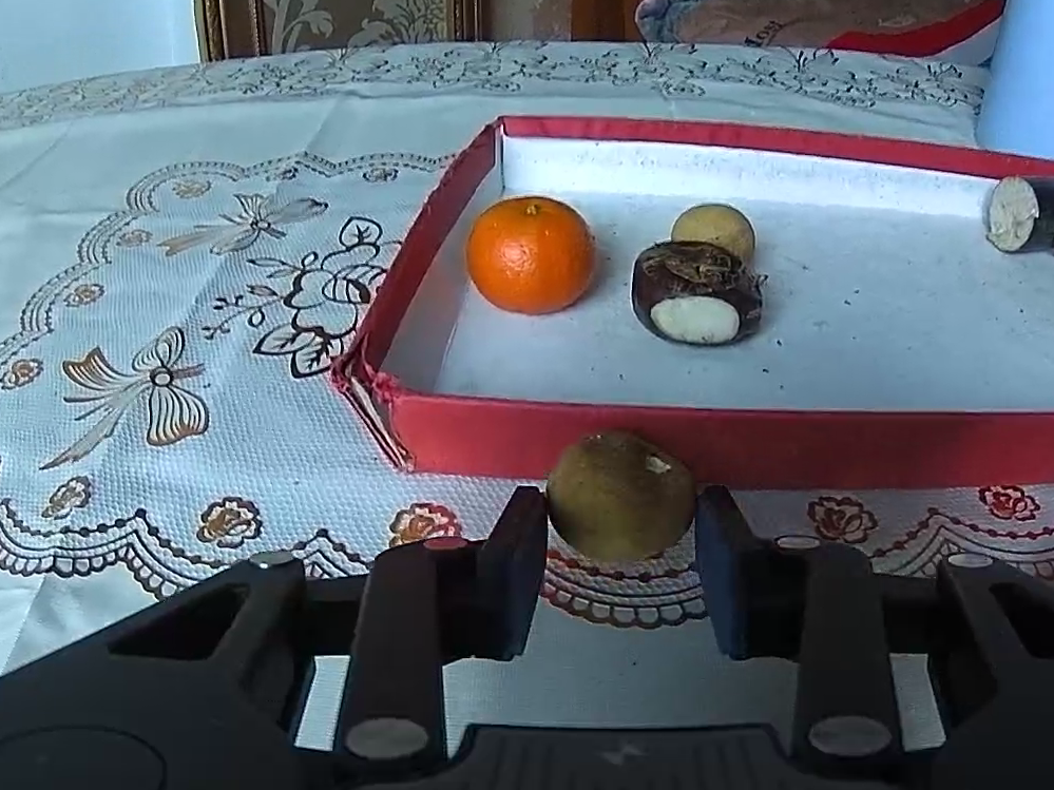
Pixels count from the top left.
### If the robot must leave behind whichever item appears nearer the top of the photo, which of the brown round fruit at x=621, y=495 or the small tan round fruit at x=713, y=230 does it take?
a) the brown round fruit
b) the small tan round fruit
a) the brown round fruit

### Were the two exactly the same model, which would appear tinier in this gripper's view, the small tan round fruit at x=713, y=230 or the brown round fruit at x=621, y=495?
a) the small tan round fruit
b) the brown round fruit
a) the small tan round fruit

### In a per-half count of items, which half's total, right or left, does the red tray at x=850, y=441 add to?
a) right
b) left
a) right

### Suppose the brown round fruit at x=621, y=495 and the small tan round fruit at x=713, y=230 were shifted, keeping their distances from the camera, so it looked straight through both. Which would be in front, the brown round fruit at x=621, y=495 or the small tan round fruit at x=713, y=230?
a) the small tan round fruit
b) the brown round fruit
b) the brown round fruit

